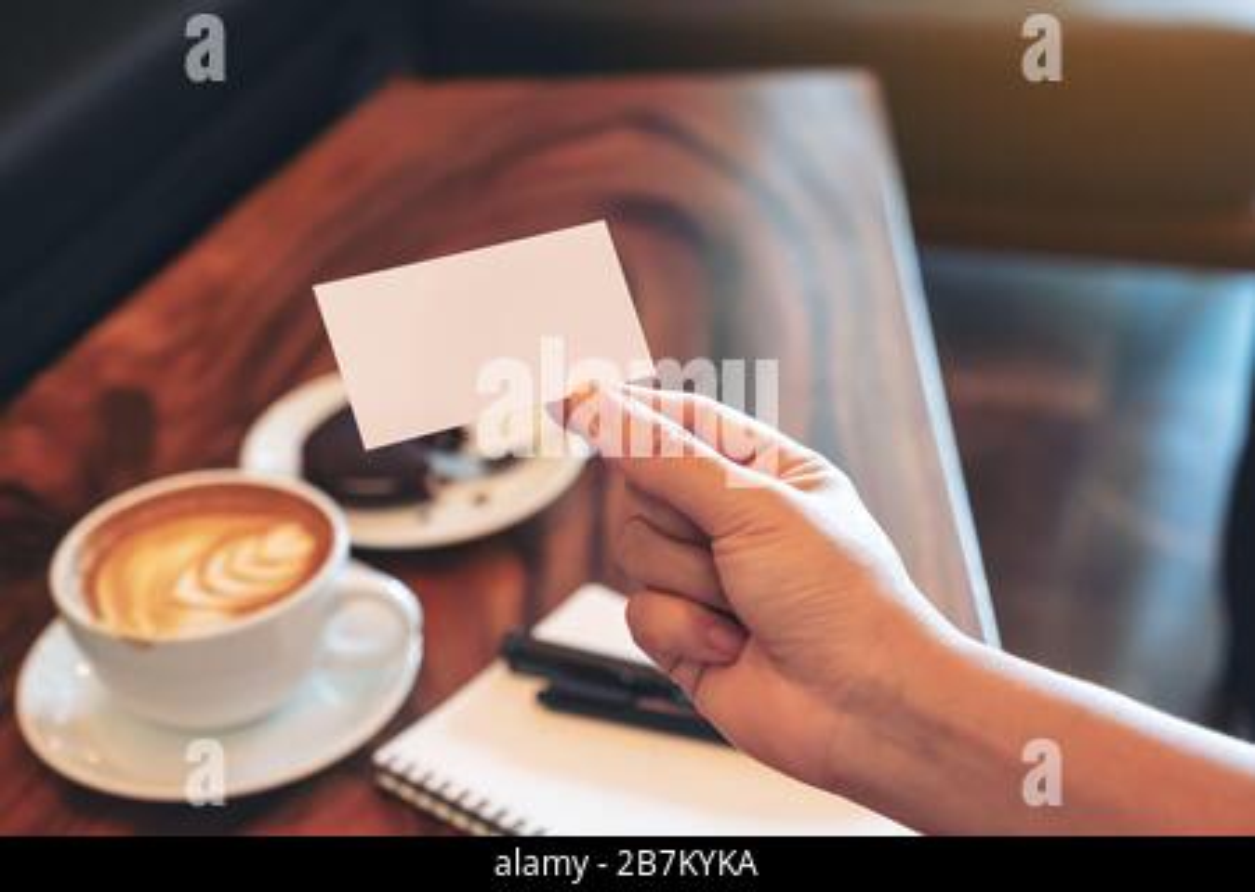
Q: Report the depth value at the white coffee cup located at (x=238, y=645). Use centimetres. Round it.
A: 72 cm.
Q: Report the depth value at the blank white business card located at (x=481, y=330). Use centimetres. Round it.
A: 65 cm.
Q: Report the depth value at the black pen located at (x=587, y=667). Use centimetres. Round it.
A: 77 cm.
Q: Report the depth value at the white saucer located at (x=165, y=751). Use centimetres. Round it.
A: 75 cm.
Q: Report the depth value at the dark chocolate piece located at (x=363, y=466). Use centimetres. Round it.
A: 87 cm.
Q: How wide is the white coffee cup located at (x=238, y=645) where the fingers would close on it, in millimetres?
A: 118 mm.
